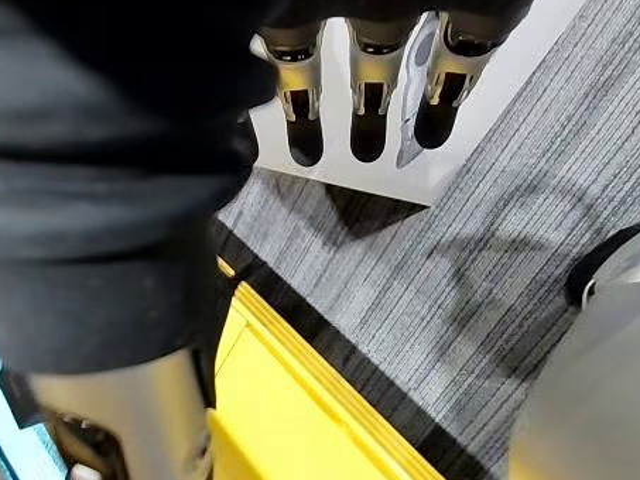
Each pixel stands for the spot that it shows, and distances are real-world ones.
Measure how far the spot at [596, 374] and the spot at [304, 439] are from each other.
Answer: Approx. 39.2 cm.
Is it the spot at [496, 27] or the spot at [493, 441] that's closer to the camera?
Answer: The spot at [496, 27].
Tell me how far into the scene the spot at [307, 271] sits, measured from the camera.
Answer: Approx. 68.9 cm.
